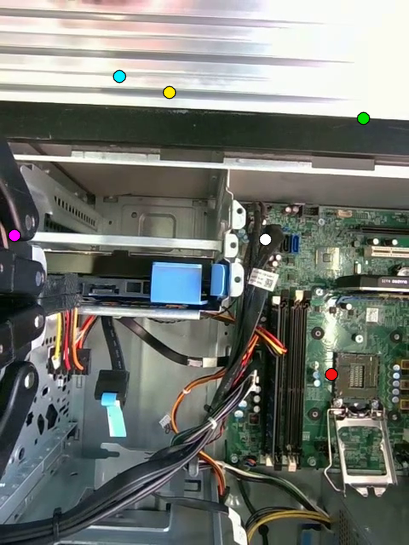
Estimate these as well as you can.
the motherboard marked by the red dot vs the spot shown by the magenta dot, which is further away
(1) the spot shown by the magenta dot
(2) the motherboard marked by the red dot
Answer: 2
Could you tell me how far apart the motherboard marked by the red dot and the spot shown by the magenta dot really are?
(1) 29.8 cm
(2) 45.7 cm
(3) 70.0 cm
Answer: 1
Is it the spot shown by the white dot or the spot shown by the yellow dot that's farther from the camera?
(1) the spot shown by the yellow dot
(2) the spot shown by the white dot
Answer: 1
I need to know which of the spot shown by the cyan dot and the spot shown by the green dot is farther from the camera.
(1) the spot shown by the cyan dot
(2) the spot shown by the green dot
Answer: 1
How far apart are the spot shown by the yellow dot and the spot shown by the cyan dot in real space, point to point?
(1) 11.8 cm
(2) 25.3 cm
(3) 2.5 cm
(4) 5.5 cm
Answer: 4
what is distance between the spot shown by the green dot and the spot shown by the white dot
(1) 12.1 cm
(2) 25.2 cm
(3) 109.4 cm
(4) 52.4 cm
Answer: 1
